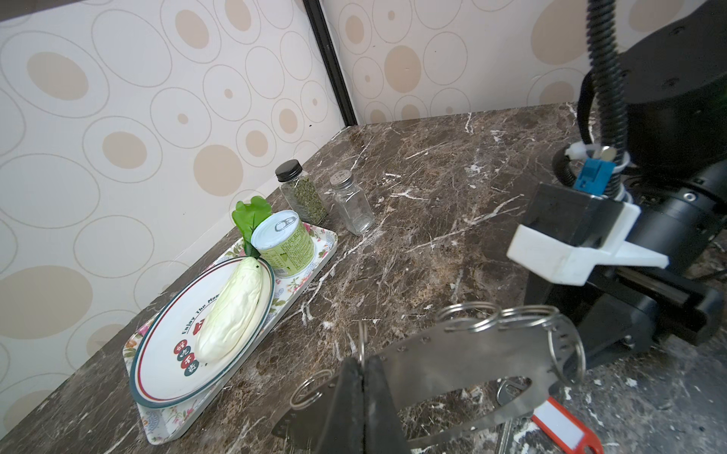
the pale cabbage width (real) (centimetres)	4.9
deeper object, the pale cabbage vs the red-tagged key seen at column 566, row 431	pale cabbage
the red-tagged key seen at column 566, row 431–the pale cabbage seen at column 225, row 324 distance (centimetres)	32.3
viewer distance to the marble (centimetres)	42.7
